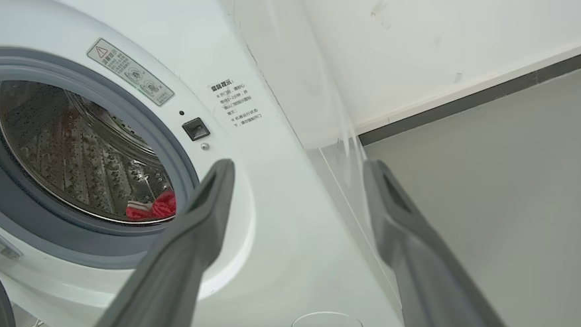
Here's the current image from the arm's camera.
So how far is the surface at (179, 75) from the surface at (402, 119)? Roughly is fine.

81 cm

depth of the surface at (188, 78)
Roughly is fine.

29 cm

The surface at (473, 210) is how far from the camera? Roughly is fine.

68 cm

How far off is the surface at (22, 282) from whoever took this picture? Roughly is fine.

53 cm

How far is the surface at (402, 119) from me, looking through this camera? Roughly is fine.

97 cm

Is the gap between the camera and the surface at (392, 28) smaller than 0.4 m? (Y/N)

N

